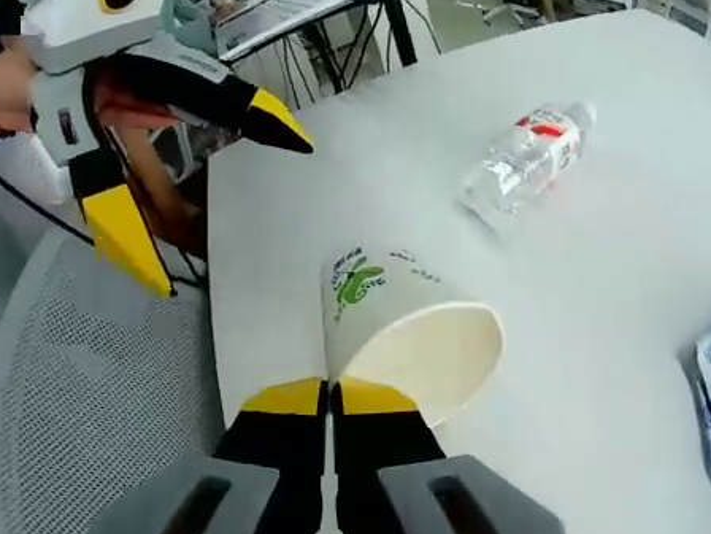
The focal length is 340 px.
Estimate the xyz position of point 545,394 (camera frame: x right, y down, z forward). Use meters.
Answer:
(0.122, 0.084, 0.179)

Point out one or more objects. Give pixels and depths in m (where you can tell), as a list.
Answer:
- grey mesh chair (99, 396)
- clear water bottle (527, 158)
- cup (408, 332): 0.109 m

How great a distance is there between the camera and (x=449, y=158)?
31.7 centimetres

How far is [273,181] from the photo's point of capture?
372 millimetres

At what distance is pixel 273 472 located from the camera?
5.7cm

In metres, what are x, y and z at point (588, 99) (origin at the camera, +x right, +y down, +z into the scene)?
(0.306, -0.198, 0.312)

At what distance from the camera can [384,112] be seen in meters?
0.397

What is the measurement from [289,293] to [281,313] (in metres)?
0.020

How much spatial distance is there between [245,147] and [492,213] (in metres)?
0.353

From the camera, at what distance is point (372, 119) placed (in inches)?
15.47

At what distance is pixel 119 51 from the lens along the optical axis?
0.121 meters

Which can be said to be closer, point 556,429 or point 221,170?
point 556,429

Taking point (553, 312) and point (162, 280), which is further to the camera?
point (553, 312)

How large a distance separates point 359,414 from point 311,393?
19mm

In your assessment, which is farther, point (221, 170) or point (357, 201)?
point (221, 170)

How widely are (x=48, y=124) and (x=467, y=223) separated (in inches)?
11.46

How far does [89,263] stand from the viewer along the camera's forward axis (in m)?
0.218

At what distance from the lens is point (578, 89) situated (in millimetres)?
327
